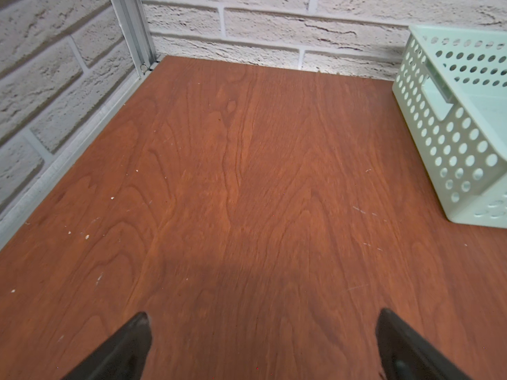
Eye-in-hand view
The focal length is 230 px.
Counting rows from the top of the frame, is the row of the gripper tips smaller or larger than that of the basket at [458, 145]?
larger

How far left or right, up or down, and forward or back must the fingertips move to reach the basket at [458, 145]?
right 7.1 inches / up 0.8 inches / forward 5.7 inches

